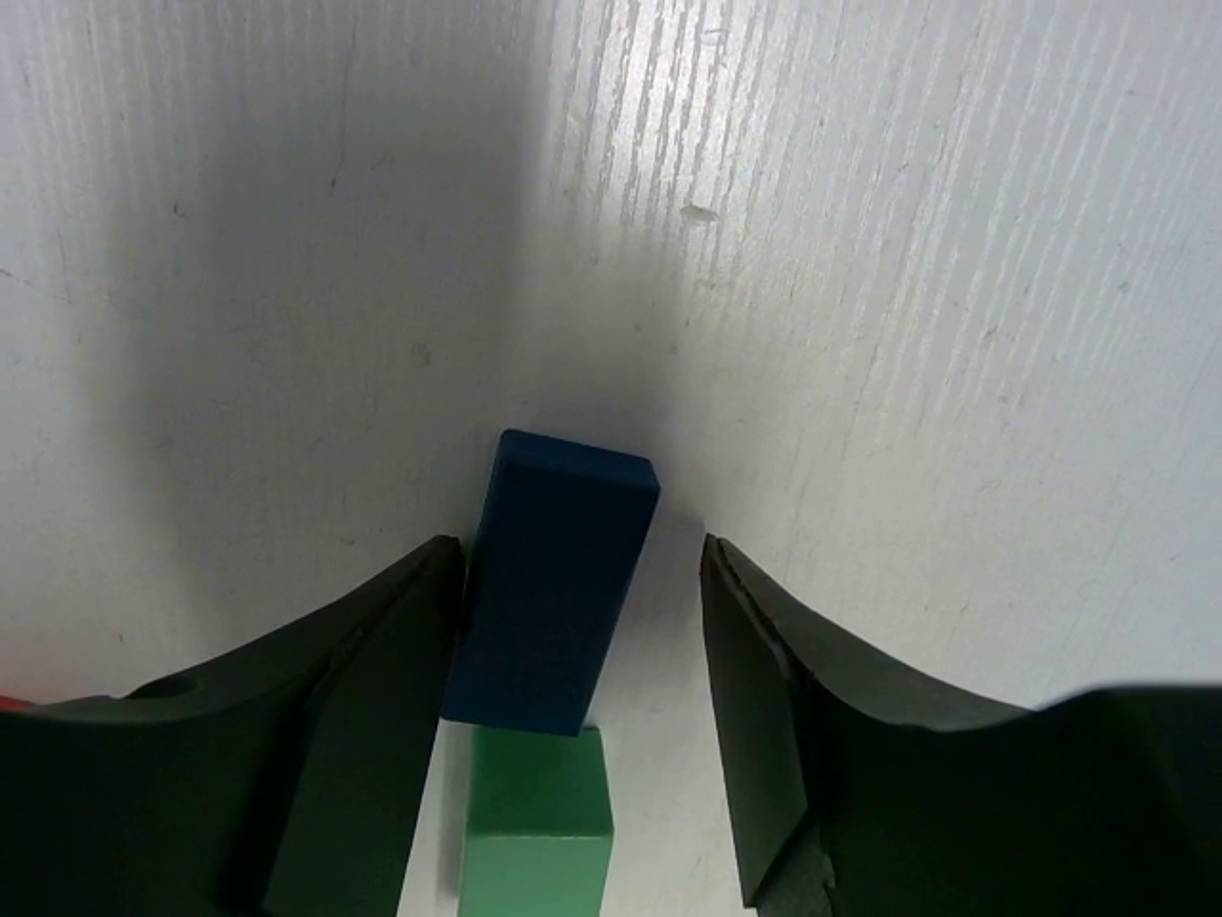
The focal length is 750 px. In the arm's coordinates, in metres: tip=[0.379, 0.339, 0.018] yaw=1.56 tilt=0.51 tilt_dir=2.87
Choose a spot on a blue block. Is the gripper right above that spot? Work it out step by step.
Blue block: at (566, 507)
Going straight down, the gripper lands at: (579, 553)
Gap right in the picture ≈ -0.003 m
Gap up in the picture ≈ 0.015 m
Picture right, in the arm's axes = (cos(yaw), sin(yaw)) = (cos(1.56), sin(1.56)) = (0.011, 1.000)
Picture up, in the arm's axes = (-sin(yaw), cos(yaw)) = (-1.000, 0.011)
Move = gap right * picture right + gap up * picture up = -0.003 * (0.011, 1.000) + 0.015 * (-1.000, 0.011) = (-0.015, -0.003) m
Target = tip + move = (0.379, 0.339) + (-0.015, -0.003) = (0.364, 0.336) m
Length of the move = sqrt((-0.015)^2 + (-0.003)^2) = 0.015 m
Lined up (within 0.02 m)? 0.015 < 0.02, so yes
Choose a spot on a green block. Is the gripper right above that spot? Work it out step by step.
Green block: at (537, 854)
Going straight down, the gripper lands at: (579, 553)
Gap right in the picture ≈ -0.010 m
Gap up in the picture ≈ -0.055 m
Picture right, in the arm's axes = (cos(yaw), sin(yaw)) = (cos(1.56), sin(1.56)) = (0.011, 1.000)
Picture up, in the arm's axes = (-sin(yaw), cos(yaw)) = (-1.000, 0.011)
Move = gap right * picture right + gap up * picture up = -0.010 * (0.011, 1.000) + (-0.055) * (-1.000, 0.011) = (0.055, -0.011) m
Target = tip + move = (0.379, 0.339) + (0.055, -0.011) = (0.434, 0.328) m
Length of the move = sqrt(0.055^2 + (-0.011)^2) = 0.056 m
Lined up (within 0.02 m)? 0.056 >= 0.02, so no
